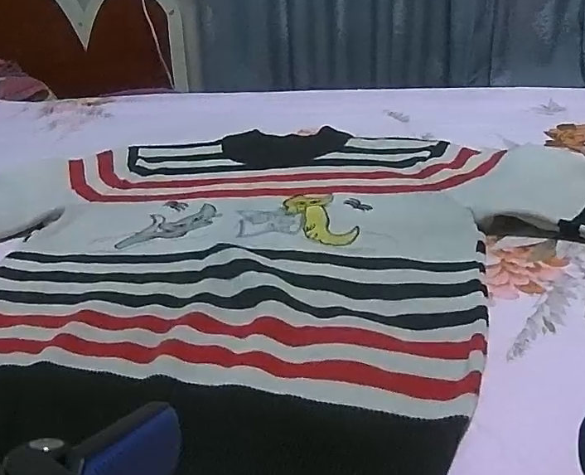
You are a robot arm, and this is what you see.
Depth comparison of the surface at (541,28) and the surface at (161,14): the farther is the surface at (161,14).
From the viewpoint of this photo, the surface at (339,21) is 6.2 feet away.
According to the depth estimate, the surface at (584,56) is 5.6 feet from the camera.
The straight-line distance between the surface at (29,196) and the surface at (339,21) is 4.7 feet.
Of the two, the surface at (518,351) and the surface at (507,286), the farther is the surface at (507,286).
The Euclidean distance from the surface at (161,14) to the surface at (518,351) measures 6.5 feet.
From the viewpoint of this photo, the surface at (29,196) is 2.3 feet away.
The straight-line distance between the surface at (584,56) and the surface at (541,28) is 0.5 feet.
